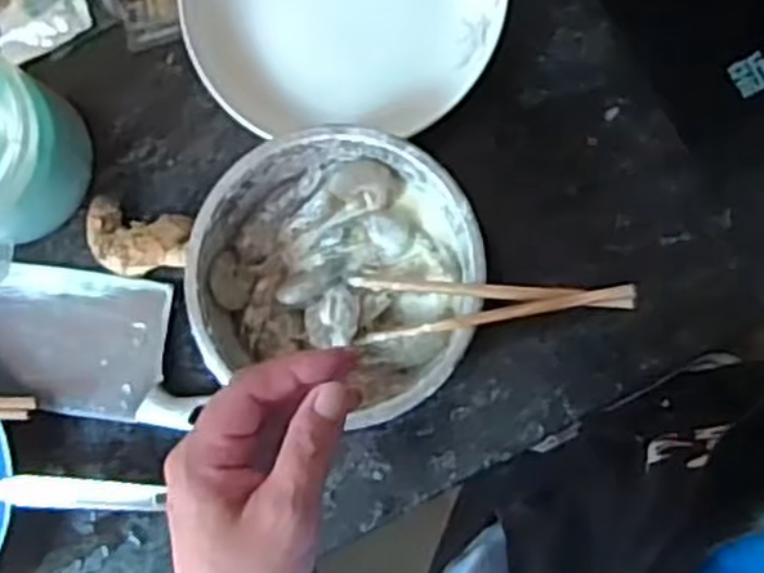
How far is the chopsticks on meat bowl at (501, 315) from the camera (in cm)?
52.0
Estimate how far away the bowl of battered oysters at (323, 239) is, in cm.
57.6
